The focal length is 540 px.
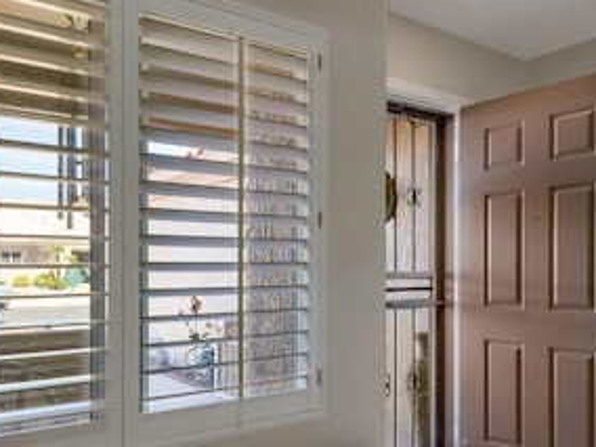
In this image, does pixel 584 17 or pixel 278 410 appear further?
pixel 584 17

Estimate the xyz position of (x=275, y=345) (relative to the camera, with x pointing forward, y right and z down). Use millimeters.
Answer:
(1810, -68, 415)

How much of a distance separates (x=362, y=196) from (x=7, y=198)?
1.10 meters

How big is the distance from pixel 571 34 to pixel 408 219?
1.39 metres

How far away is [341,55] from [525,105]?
1.35 meters

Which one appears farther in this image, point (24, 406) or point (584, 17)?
point (584, 17)

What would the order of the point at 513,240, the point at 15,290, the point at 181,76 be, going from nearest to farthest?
the point at 15,290 → the point at 181,76 → the point at 513,240

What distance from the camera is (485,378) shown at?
294cm

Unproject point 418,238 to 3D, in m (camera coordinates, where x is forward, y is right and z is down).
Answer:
(3.29, 0.75, 0.10)

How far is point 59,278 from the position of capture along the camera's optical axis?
147 centimetres

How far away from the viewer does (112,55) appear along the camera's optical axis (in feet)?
5.21

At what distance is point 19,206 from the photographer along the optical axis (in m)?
1.42

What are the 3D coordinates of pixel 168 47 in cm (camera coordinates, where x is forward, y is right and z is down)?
(169, -37, -51)

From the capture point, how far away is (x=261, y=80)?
1.83m

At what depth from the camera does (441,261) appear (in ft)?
10.8

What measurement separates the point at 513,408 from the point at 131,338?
7.05ft

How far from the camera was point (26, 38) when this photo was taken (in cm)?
150

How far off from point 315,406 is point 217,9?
131 cm

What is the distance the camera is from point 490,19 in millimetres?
2970

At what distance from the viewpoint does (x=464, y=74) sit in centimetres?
322

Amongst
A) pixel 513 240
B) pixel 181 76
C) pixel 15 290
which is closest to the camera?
pixel 15 290

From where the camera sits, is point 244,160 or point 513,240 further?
point 513,240

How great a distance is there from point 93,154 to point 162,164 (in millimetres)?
189
